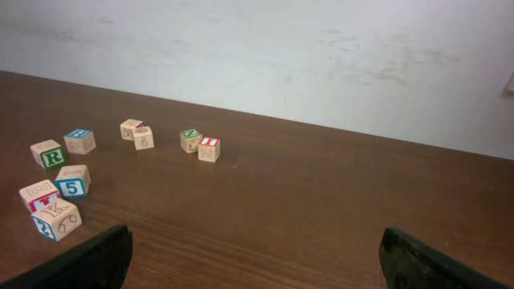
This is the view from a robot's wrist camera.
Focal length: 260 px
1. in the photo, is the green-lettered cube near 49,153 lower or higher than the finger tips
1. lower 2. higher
2. higher
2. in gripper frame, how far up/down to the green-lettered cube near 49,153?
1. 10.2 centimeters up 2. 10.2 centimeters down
2. 10.2 centimeters down
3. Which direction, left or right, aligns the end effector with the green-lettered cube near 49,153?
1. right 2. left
2. left
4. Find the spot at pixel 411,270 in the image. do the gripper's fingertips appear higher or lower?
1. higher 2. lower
1. higher
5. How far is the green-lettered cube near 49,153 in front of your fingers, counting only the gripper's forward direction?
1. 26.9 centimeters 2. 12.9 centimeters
1. 26.9 centimeters
